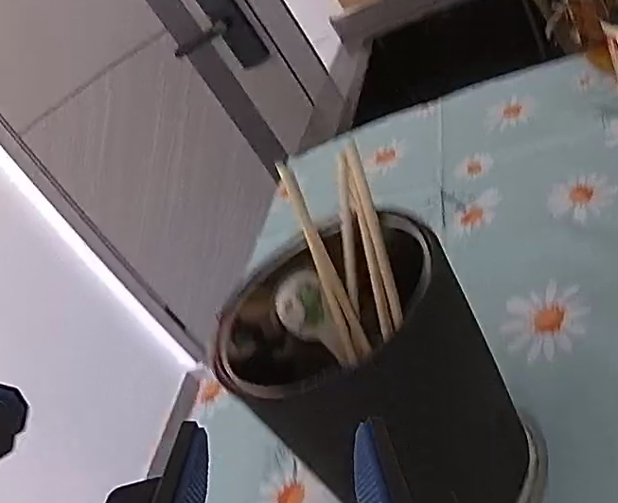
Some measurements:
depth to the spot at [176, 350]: 1994 mm.
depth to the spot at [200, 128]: 1393 mm.
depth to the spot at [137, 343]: 1857 mm.
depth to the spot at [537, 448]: 301 mm.
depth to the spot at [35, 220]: 1618 mm.
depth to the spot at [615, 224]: 397 mm.
